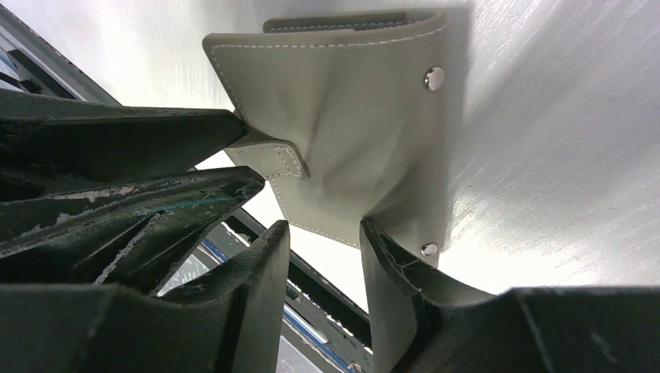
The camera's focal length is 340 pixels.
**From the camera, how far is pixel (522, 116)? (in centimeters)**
10.0

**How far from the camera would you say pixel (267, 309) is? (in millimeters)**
94

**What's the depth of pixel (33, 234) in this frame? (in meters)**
0.086

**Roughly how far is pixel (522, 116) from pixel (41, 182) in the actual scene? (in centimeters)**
16.2

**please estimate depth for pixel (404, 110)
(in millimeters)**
98

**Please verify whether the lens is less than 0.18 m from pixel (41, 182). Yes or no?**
yes

